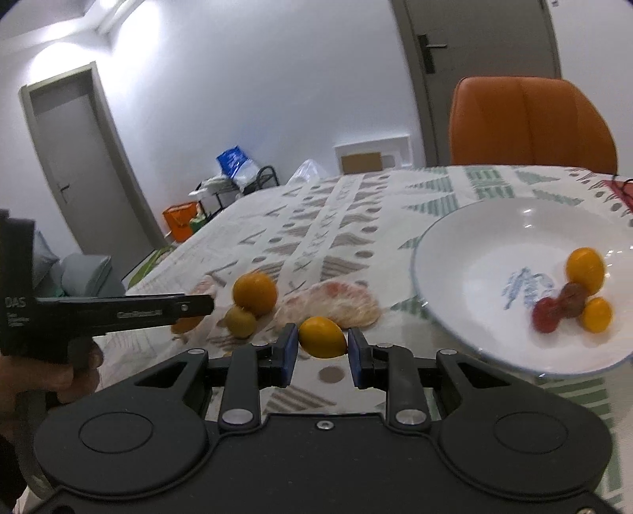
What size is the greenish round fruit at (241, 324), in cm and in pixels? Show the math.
Real size: about 2.9 cm
Edge pixels: (226, 312), (252, 333)
Size in pixels = sqrt((252 - 226)^2 + (333 - 312)^2) = 33 px
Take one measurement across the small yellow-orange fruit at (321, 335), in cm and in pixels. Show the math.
Real size: about 1.9 cm
Edge pixels: (320, 316), (324, 358)
Size in pixels = sqrt((324 - 320)^2 + (358 - 316)^2) = 42 px
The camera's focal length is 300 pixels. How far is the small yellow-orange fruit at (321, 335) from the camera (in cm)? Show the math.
Distance from the camera = focal length * real size / size in pixels = 300 * 1.9 / 42 = 13.6 cm
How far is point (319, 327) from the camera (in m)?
0.128
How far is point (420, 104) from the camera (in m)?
1.394
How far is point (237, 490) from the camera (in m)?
0.036
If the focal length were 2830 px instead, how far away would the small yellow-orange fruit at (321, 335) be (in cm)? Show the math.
Distance from the camera = focal length * real size / size in pixels = 2830 * 1.9 / 42 = 128.0 cm
